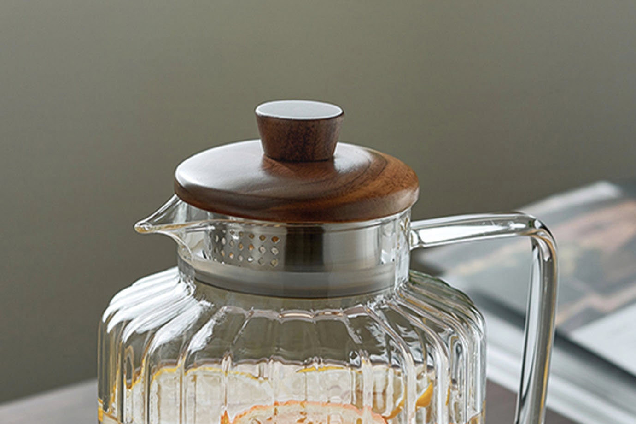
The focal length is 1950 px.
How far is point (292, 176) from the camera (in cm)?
67.7
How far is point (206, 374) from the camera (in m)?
0.71
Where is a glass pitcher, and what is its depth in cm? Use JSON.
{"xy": [305, 414], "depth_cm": 70.2}
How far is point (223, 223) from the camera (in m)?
0.69
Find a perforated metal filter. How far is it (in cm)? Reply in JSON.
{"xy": [298, 256], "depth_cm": 68.2}
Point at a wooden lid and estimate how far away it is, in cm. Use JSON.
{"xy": [296, 172], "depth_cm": 68.1}
